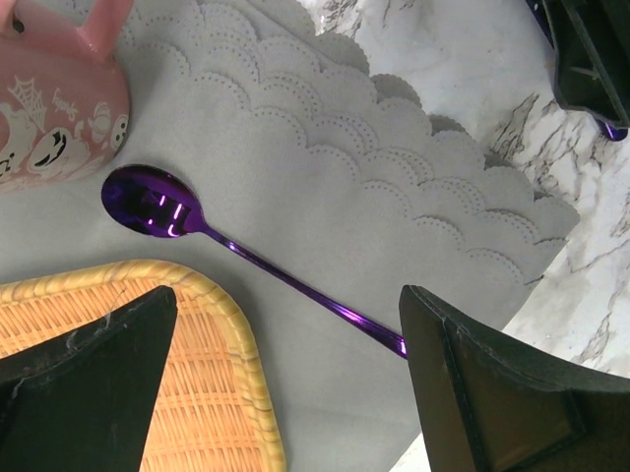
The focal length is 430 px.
Depth of pixel [518, 444] from the viewer?
Answer: 69mm
Depth of pixel [249, 87] from the viewer?
Answer: 230mm
how far away is pixel [54, 209] from the camera in this shot
Answer: 247mm
How far is pixel [22, 67] from where the picture was taken?
Answer: 142mm
How far into the scene is pixel [247, 114], counting from the camera?
Answer: 236mm
